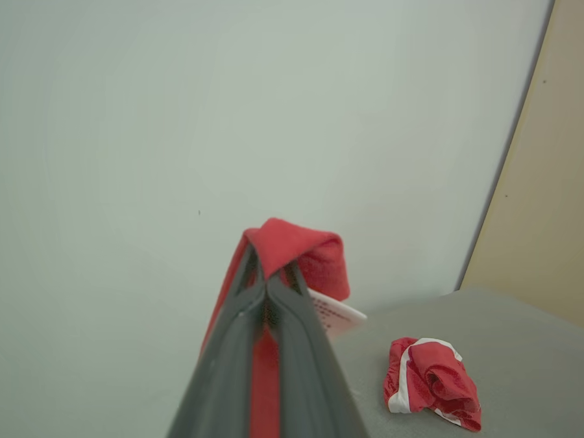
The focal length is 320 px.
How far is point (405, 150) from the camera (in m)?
0.942
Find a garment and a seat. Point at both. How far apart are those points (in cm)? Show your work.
Garment: at (430, 382), depth: about 55.0 cm
Seat: at (534, 355), depth: about 78.5 cm
Offset in the image plane: about 41.0 cm
Depth offset = 78.5 - 55.0 = 23.5 cm
Total distance = sqrt(offset in the image plane^2 + depth offset^2) = sqrt(41.0^2 + 23.5^2) = 47.3 cm
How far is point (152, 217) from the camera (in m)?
0.550
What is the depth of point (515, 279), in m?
1.213
